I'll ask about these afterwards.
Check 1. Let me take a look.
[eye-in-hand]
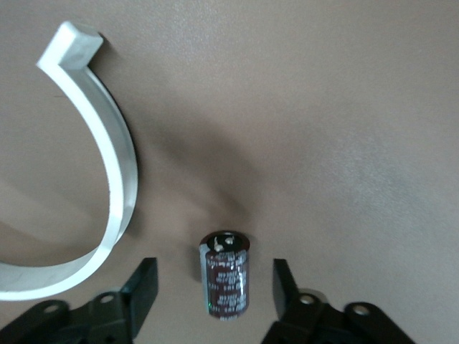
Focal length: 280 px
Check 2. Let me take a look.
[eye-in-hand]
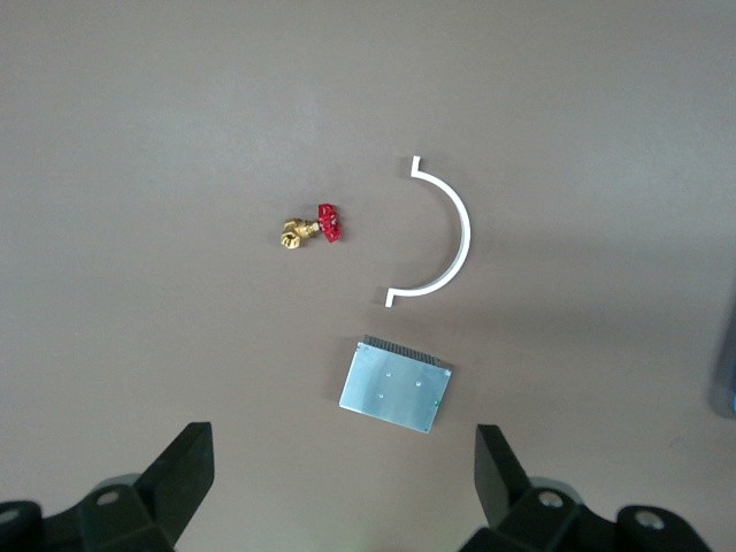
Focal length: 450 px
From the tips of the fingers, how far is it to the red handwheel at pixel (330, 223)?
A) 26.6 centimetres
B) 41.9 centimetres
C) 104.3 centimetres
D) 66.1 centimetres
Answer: B
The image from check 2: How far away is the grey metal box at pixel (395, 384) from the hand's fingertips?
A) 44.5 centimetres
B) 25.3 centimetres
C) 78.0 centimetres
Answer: A
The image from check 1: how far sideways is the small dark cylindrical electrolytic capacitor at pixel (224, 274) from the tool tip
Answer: 0.6 centimetres to the right
